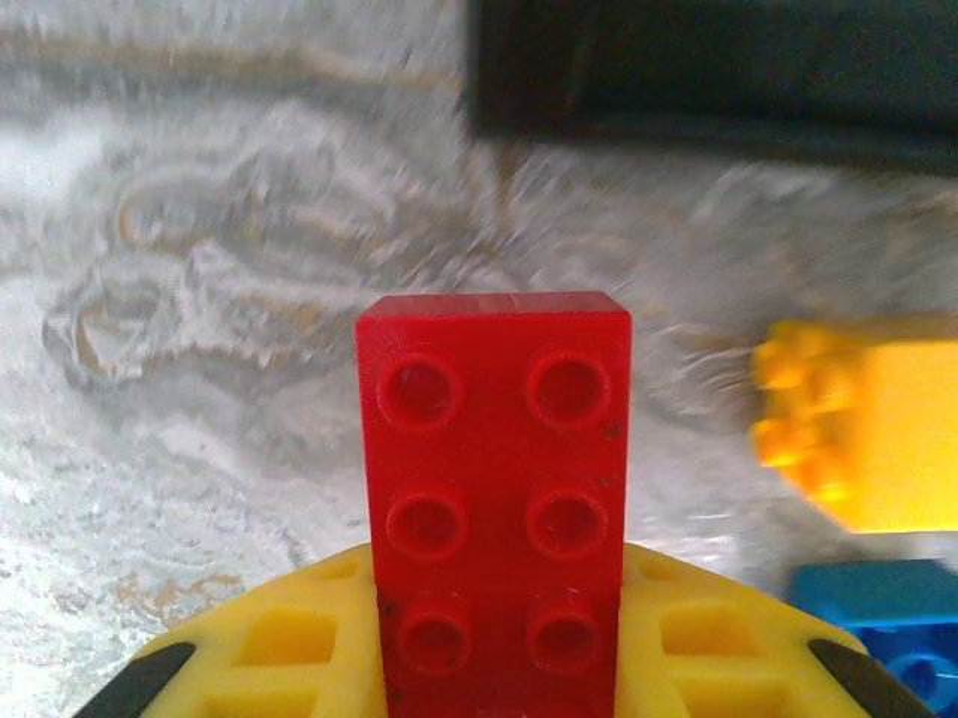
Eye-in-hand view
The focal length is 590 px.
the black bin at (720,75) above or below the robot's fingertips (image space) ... above
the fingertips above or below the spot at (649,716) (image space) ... above
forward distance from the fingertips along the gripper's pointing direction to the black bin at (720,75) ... 0.054 m
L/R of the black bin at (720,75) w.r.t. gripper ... right
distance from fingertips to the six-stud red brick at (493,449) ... 0.033 m
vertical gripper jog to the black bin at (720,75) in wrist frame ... 0.073 m up
